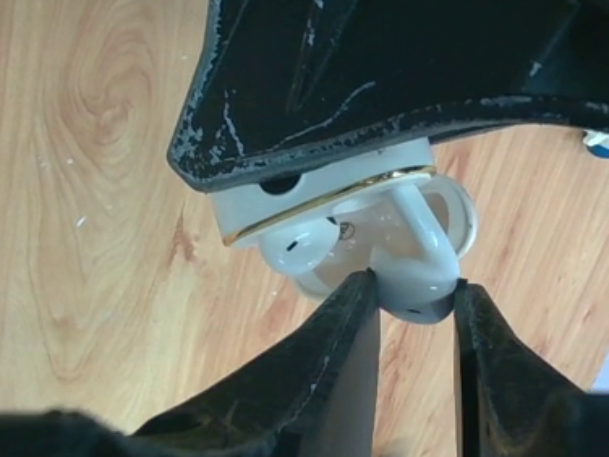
> Roughly how far is the spot at pixel (46, 239) from the spot at pixel (535, 20) in the actual scene, in centimeters? Answer in JSON.
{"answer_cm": 21.5}
> From this vantage point, how far off is the spot at pixel (331, 216), in centimeters? Answer in JSON.
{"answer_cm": 14.8}
> the spot at pixel (97, 26) or the spot at pixel (130, 323) nearer to camera
Answer in JSON.
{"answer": "spot at pixel (97, 26)"}
> Estimate the camera's range to the spot at pixel (138, 250). Answer in centimeters. Answer in JSON.
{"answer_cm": 29.3}
